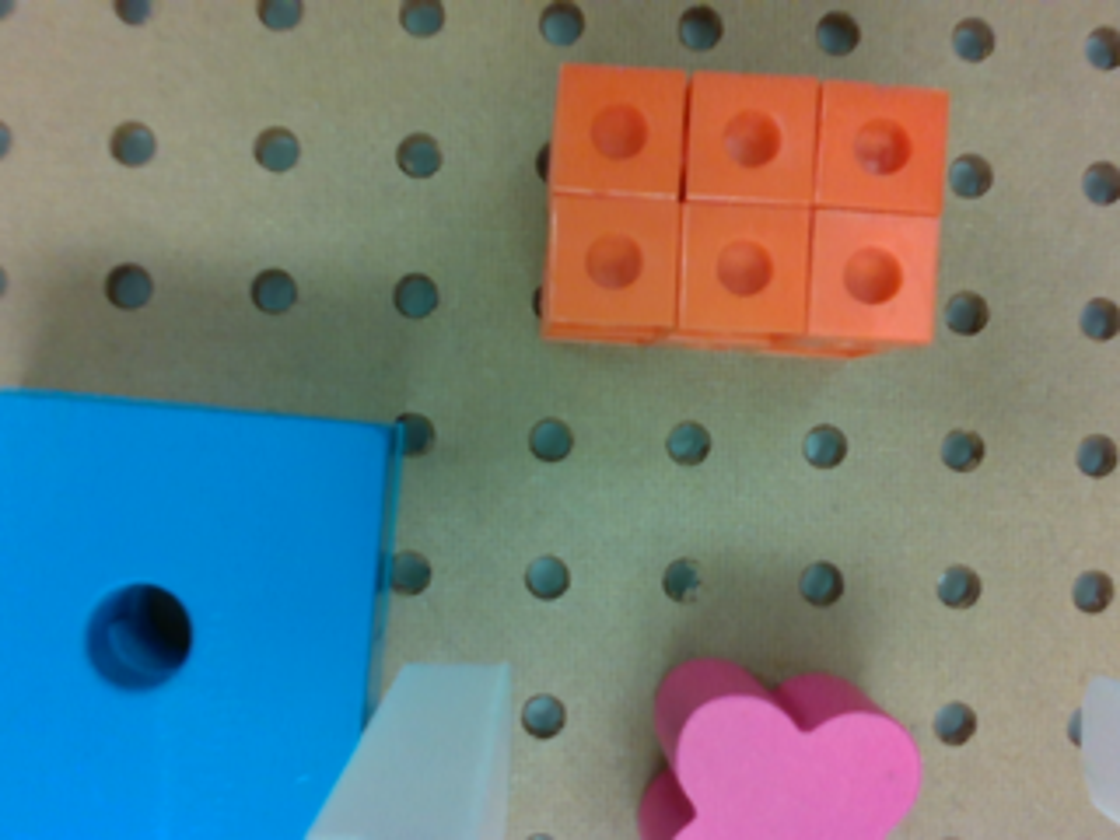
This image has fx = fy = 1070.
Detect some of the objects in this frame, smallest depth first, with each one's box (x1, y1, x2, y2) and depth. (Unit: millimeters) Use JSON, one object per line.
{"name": "orange cube block", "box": [542, 196, 679, 343], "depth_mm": 157}
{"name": "orange cube block", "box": [550, 63, 686, 200], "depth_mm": 157}
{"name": "orange cube block", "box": [672, 203, 812, 346], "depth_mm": 157}
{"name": "orange cube block", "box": [686, 74, 819, 206], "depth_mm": 158}
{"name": "orange cube block", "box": [784, 210, 942, 357], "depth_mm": 159}
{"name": "orange cube block", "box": [816, 80, 948, 217], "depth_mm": 159}
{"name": "blue block", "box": [0, 392, 399, 840], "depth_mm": 159}
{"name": "pink flower-shaped block", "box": [637, 658, 920, 840], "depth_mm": 167}

